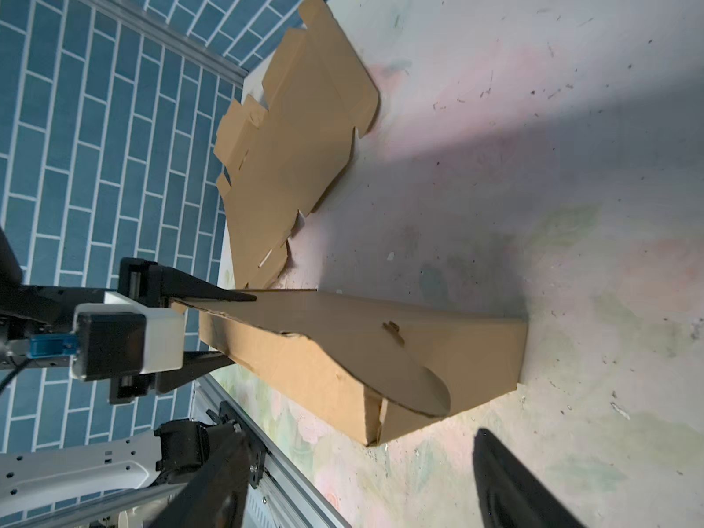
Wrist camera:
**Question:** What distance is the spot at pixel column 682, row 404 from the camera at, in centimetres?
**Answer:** About 17.0 centimetres from the camera.

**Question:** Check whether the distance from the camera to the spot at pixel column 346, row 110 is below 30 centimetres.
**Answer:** No.

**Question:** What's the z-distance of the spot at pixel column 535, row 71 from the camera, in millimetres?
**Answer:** The camera is 260 millimetres from the spot at pixel column 535, row 71.

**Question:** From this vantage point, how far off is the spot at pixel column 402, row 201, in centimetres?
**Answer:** Depth: 34.8 centimetres.

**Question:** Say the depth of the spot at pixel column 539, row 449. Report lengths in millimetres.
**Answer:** Maybe 218 millimetres.

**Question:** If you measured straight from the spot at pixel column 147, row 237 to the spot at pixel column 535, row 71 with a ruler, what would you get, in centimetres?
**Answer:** Roughly 79.0 centimetres.

